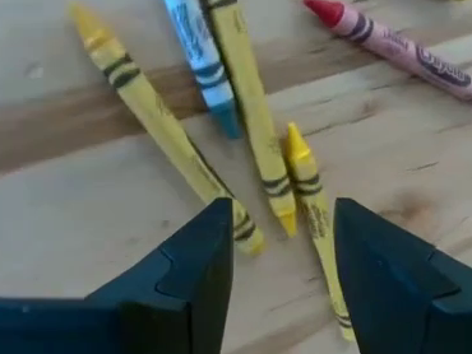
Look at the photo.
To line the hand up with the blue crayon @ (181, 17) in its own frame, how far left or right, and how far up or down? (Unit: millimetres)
left by 29 millimetres / up by 50 millimetres
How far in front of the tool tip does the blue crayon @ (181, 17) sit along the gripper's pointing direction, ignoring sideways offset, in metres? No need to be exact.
around 0.02 metres
